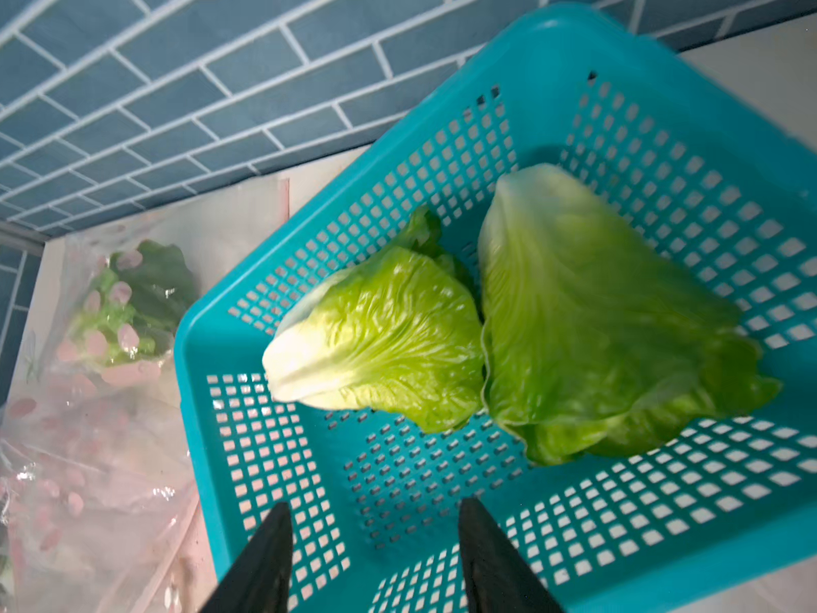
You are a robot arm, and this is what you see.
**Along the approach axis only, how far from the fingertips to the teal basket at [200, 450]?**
117 millimeters in the pointing direction.

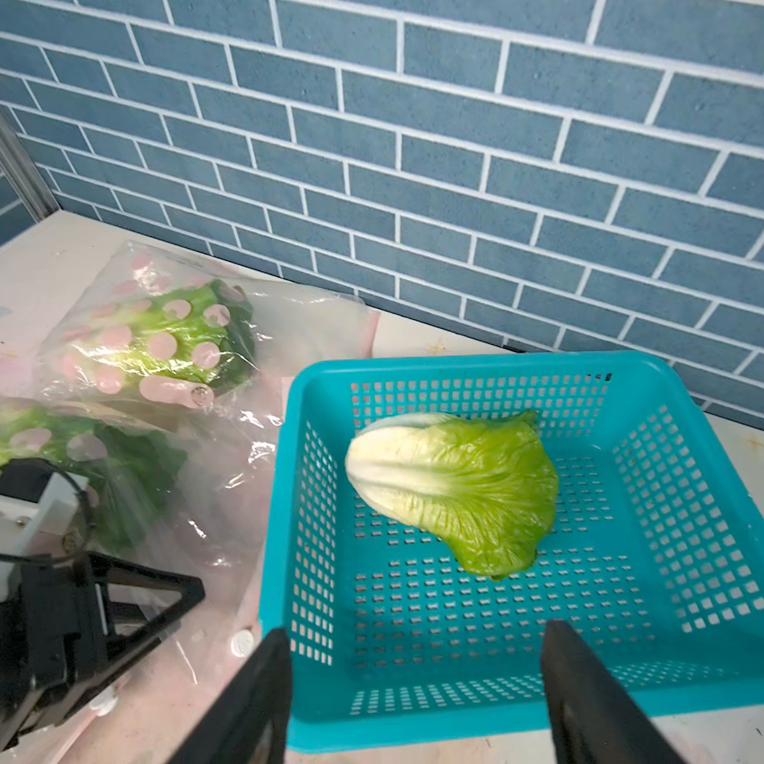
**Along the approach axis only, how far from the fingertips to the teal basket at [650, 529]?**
244 millimeters in the pointing direction.

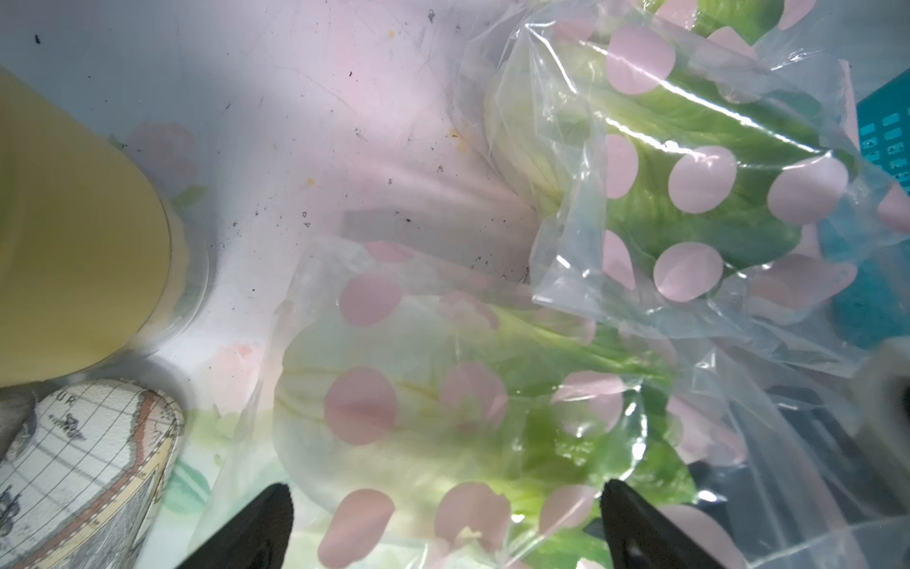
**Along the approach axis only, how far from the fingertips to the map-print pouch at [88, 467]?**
40 millimeters in the pointing direction.

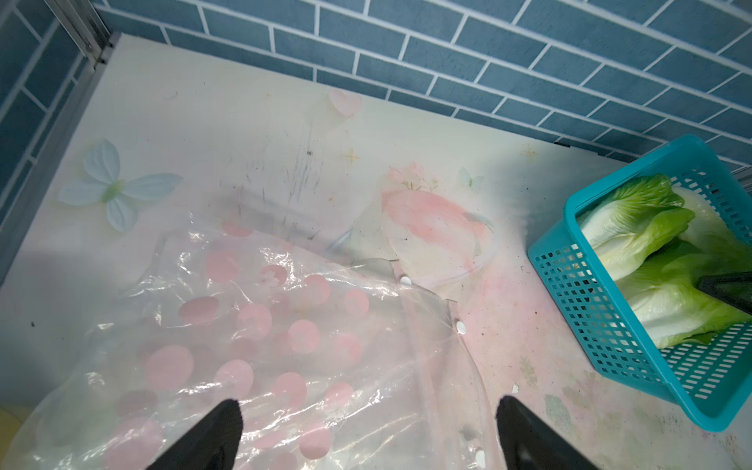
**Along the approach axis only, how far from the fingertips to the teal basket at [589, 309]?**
203 millimeters in the pointing direction.

